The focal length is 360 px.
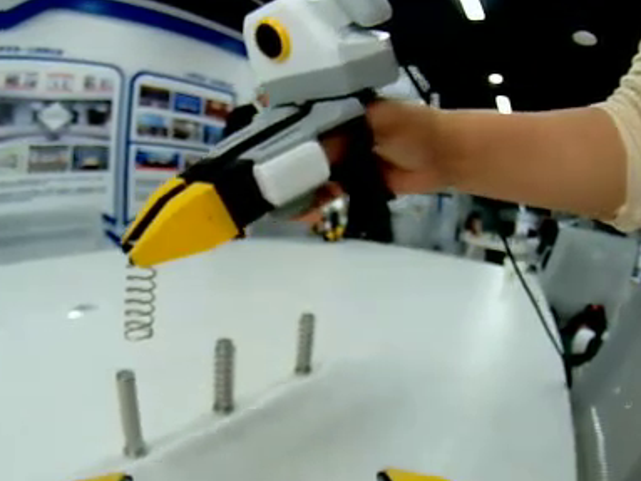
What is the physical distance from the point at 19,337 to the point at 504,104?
521.5 centimetres

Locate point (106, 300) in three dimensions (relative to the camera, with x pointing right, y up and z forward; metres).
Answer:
(-0.326, -0.083, 0.468)

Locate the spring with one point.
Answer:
(141, 304)

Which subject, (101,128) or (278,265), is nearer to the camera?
(278,265)

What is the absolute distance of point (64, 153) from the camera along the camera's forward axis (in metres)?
1.691

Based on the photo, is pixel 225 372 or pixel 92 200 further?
pixel 92 200

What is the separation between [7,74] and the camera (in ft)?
4.225

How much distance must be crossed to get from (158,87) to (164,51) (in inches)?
12.39

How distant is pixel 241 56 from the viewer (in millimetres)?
2776

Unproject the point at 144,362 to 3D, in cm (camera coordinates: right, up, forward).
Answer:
(-16.7, -11.4, 29.4)

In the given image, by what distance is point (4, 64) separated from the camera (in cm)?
125.3

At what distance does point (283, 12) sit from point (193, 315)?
39.5cm

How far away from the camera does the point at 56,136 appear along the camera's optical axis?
1.627 meters

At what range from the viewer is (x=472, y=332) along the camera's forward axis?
50.1cm

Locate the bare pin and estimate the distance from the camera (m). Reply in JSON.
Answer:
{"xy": [131, 411], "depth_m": 0.164}

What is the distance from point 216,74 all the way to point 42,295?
2598mm

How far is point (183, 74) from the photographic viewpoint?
7.656ft

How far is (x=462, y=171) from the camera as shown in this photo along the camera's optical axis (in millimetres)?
223

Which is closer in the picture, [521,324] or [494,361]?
[494,361]
